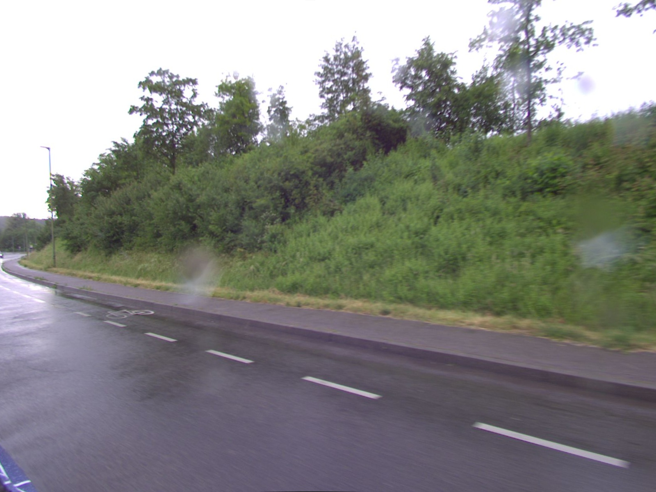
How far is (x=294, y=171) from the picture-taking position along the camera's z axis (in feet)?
51.1

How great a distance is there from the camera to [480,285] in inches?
318

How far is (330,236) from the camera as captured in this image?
12.8m

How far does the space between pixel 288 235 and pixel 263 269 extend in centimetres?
172

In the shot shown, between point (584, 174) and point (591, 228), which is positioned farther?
point (584, 174)

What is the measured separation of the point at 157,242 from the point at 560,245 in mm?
17430

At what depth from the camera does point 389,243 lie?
1091 cm

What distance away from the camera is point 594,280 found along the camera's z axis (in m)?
7.37

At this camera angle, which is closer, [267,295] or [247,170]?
[267,295]

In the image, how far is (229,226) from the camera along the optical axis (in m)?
15.7

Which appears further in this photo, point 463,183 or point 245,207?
point 245,207

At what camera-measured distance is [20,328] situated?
25.7 ft

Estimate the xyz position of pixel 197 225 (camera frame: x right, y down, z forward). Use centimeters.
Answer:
(-575, -86, 1775)

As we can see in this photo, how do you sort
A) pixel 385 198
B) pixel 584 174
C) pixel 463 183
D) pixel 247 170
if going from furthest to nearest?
1. pixel 247 170
2. pixel 385 198
3. pixel 463 183
4. pixel 584 174

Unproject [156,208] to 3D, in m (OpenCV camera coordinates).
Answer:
(-8.09, -1.73, 18.99)

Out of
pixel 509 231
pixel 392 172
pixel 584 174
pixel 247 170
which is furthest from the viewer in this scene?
pixel 247 170

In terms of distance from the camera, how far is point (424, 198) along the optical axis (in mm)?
12369

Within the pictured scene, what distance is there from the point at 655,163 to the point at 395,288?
6.49 m

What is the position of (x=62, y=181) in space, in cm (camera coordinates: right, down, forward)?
(-3372, -802, 5074)

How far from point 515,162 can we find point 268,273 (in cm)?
789

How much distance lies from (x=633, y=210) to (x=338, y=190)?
375 inches

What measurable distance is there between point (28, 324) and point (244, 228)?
723cm

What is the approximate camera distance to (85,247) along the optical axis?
1100 inches
